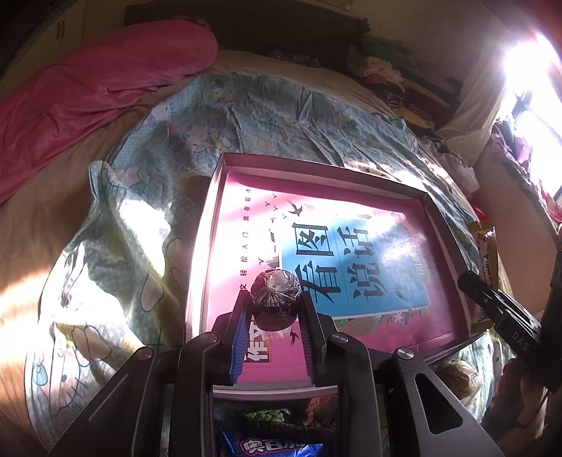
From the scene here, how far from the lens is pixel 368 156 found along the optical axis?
0.364 m

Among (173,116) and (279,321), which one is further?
(173,116)

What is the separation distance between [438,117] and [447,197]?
1454mm

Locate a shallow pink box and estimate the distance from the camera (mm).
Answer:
(207, 225), 174 mm

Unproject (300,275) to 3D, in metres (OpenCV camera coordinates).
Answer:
(0.020, 0.030, 0.185)

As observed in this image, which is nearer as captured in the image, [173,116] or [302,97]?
[173,116]

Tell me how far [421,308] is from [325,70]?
1645 mm

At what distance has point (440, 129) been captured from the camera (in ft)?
3.827

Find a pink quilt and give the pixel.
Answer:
(88,91)

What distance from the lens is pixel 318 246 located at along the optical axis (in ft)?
0.678

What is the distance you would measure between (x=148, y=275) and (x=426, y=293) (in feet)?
0.909

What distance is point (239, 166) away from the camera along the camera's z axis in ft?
0.767

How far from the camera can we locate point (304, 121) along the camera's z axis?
0.395 meters

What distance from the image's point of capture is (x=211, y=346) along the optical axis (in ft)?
0.235

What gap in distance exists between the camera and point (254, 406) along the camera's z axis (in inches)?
3.96

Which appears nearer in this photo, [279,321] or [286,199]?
[279,321]

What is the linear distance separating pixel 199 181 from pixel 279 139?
0.168 meters

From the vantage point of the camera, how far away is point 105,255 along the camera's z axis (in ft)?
0.507

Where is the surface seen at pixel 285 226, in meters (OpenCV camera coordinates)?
(0.008, -0.014, 0.214)
